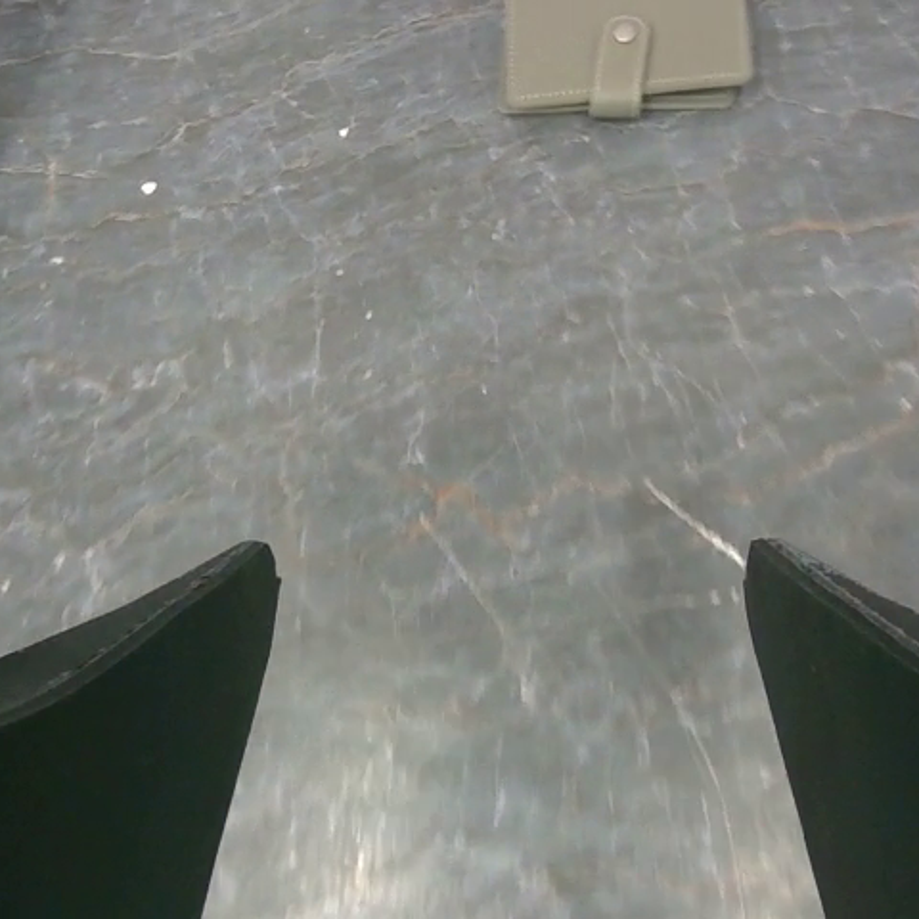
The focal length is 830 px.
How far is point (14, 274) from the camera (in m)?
0.389
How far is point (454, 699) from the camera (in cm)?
30.6
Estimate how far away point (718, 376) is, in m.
0.326
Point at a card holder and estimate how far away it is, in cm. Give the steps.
Location: (613, 58)
Endpoints: (506, 59), (751, 59)
Size in pixels = 751 - 506 = 245 px
Real size ≈ 10.8 cm
Depth = focal length × real size / size in pixels = 830 × 10.8 / 245 = 36.6 cm
